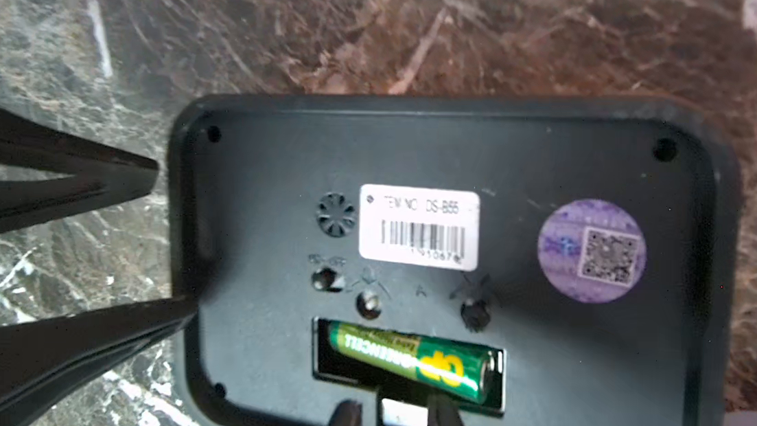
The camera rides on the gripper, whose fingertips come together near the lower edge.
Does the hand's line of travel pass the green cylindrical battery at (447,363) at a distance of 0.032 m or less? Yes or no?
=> Yes
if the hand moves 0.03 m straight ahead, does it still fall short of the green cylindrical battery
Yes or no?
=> No
